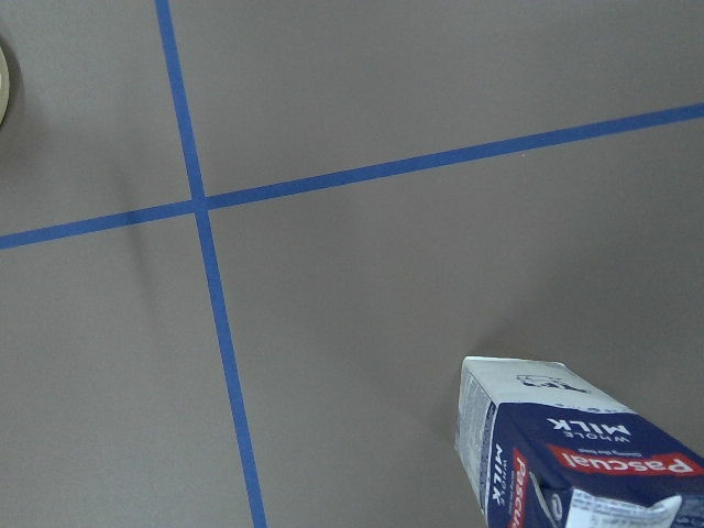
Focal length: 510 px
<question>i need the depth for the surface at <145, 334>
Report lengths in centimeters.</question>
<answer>38.7 cm.</answer>
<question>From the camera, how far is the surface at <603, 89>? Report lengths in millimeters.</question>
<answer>368 mm.</answer>
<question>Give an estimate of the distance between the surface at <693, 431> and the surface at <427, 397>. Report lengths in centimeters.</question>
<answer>19.6 cm.</answer>
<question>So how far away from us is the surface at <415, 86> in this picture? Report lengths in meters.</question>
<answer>0.373 m.</answer>
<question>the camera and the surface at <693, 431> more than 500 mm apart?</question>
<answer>No.</answer>
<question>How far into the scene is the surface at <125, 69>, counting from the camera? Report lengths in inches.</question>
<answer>15.0 in.</answer>
